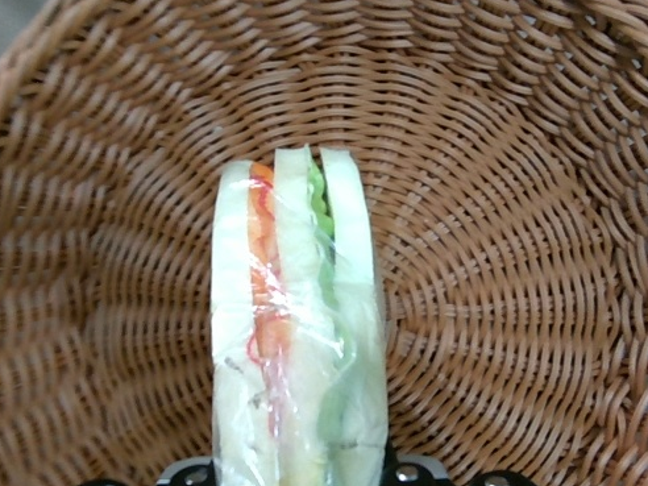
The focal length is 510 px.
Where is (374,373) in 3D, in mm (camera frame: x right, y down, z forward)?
(13, 34, 133)

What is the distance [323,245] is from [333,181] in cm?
2.9

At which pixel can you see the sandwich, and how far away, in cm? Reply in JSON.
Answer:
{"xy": [293, 315], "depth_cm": 13.4}

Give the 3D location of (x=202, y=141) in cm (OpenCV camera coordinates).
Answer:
(-4.9, -4.1, 21.0)

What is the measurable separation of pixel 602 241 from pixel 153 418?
0.197 meters

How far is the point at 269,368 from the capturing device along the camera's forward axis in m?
0.127

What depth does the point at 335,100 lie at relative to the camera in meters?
0.207

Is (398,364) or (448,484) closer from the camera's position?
(448,484)

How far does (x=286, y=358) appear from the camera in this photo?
0.128m

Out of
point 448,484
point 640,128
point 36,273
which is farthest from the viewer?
point 36,273

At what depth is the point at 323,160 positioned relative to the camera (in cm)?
17.8

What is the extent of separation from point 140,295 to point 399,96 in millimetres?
134

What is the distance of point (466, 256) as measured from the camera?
8.02 inches

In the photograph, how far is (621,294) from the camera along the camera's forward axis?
20.4cm

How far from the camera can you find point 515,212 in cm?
20.2

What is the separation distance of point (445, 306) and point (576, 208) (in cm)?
6.6

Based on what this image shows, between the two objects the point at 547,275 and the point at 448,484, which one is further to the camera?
the point at 547,275

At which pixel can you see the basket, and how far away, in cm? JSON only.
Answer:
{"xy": [549, 185], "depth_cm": 20.3}

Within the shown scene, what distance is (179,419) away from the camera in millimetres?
211
